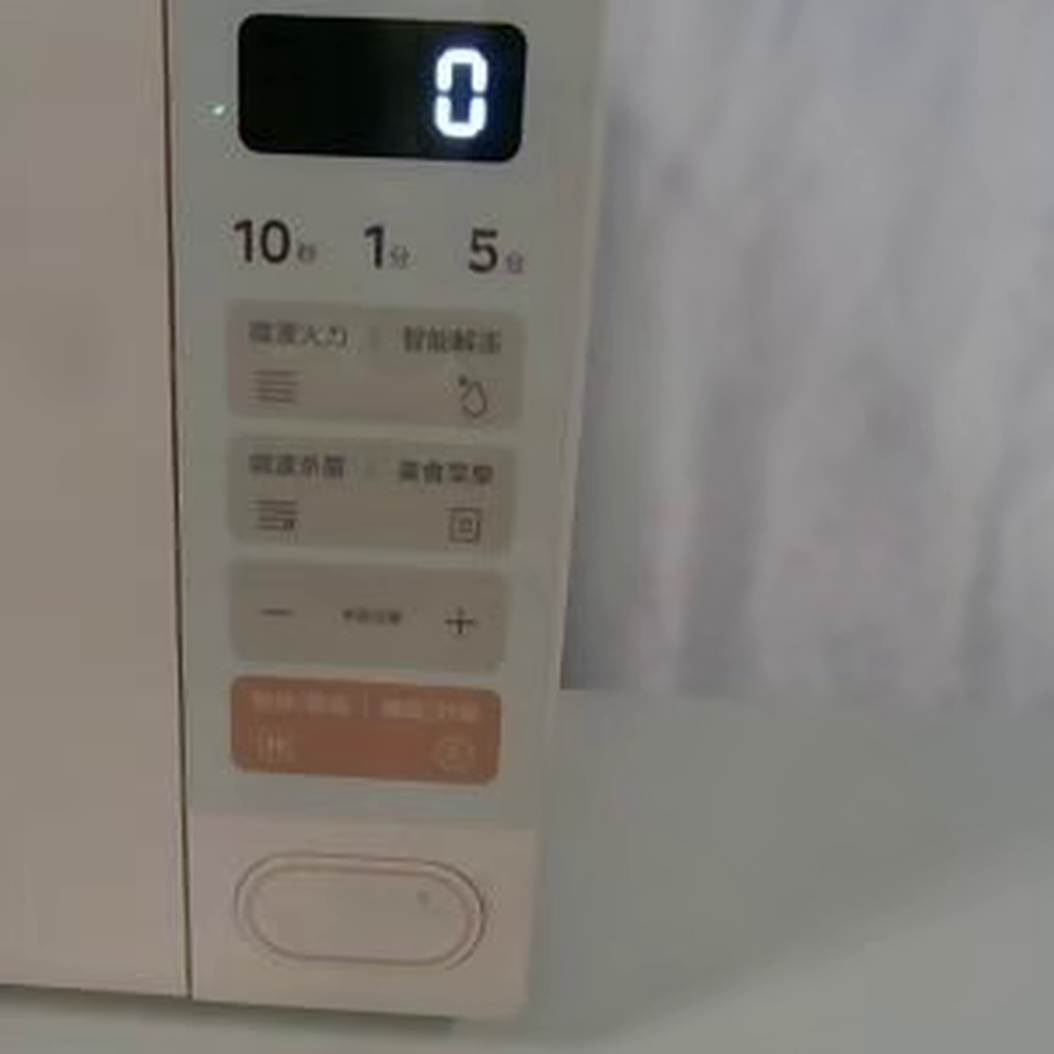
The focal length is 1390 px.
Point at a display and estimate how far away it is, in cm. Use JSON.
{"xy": [327, 85], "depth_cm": 25.2}
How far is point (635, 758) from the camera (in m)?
0.494
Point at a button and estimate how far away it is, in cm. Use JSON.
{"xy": [351, 908], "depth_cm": 32.1}
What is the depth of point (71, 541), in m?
0.291
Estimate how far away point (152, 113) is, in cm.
25.6
